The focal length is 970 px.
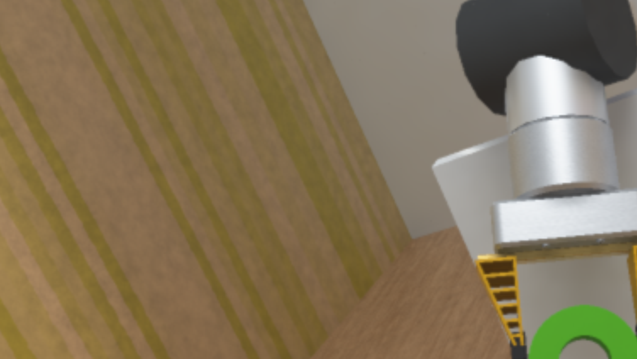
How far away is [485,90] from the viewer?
638mm

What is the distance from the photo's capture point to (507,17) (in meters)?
0.615

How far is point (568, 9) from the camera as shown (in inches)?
23.03

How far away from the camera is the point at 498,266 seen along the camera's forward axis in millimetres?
598

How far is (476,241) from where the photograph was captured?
718mm

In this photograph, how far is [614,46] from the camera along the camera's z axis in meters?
0.604

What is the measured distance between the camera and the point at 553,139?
583 mm
